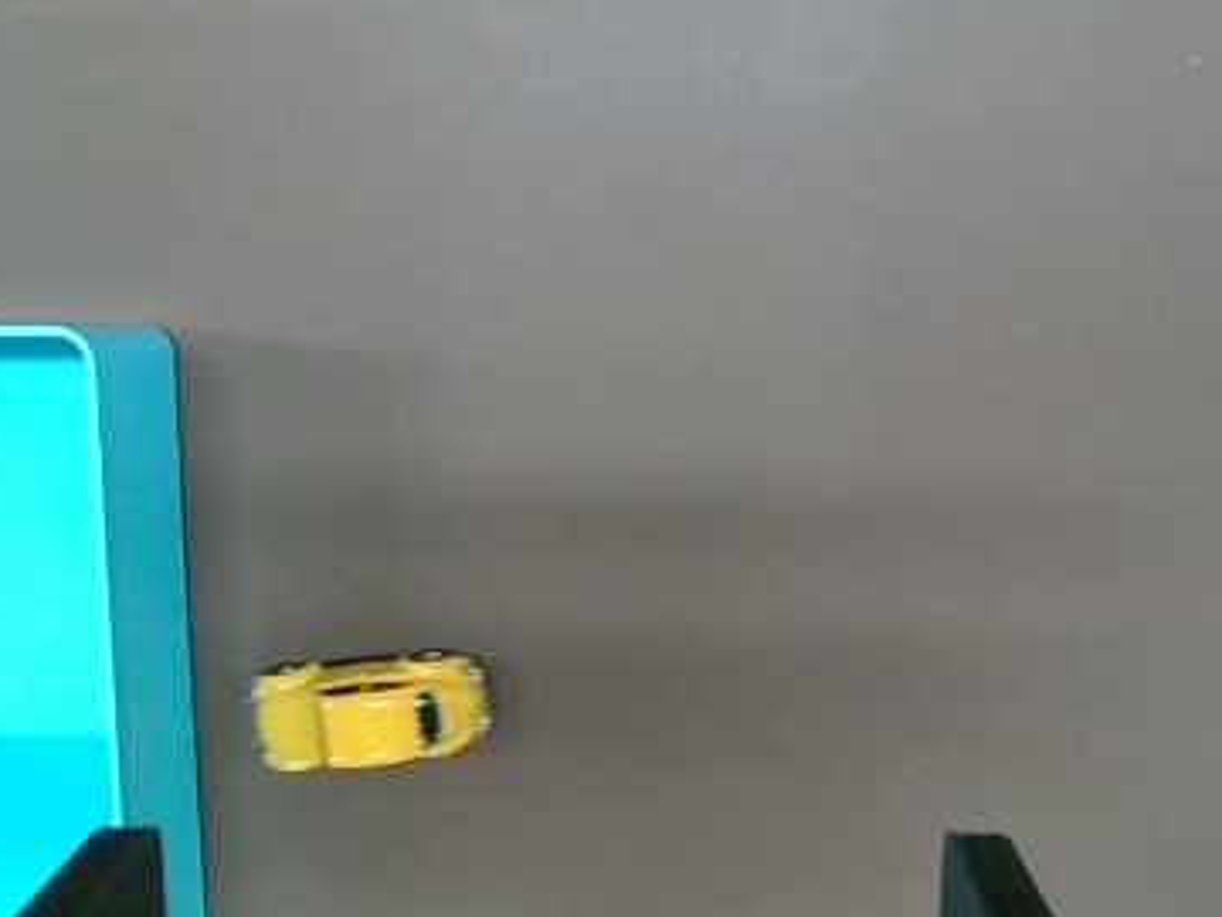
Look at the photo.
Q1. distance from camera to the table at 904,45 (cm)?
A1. 56.9 centimeters

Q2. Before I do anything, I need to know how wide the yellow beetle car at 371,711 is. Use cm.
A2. 4.6 centimeters

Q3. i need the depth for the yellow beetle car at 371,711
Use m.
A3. 0.561 meters

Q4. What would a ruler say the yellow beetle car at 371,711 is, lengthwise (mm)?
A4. 101 millimeters

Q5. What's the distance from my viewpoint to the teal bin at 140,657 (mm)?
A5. 555 millimeters

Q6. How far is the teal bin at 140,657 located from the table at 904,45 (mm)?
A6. 418 millimeters

